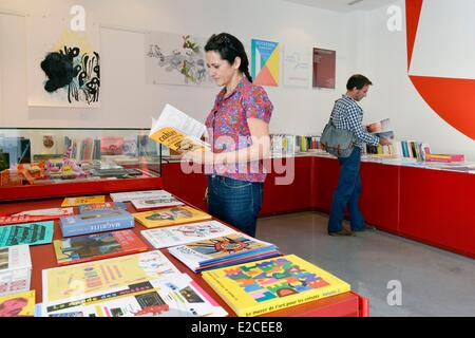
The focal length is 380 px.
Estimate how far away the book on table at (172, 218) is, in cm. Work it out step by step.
Endpoints: (136, 221), (203, 211)
Actual size ≈ 29.6 cm
Apparent size = sqrt((203 - 136)^2 + (221 - 211)^2) = 68 px
Depth = focal length * actual size / apparent size = 380 * 29.6 / 68 = 165.4 cm
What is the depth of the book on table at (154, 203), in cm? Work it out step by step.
Endpoints: (132, 205), (182, 202)
Actual size ≈ 24.9 cm
Apparent size = sqrt((182 - 132)^2 + (205 - 202)^2) = 50 px
Depth = focal length * actual size / apparent size = 380 * 24.9 / 50 = 189.2 cm
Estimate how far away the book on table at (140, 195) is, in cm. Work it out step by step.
Endpoints: (110, 198), (171, 194)
Actual size ≈ 33.9 cm
Apparent size = sqrt((171 - 110)^2 + (198 - 194)^2) = 61 px
Depth = focal length * actual size / apparent size = 380 * 33.9 / 61 = 211.2 cm
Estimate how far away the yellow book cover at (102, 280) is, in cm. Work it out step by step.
Endpoints: (42, 291), (177, 268)
Actual size ≈ 37.5 cm
Apparent size = sqrt((177 - 42)^2 + (291 - 268)^2) = 137 px
Depth = focal length * actual size / apparent size = 380 * 37.5 / 137 = 104.0 cm
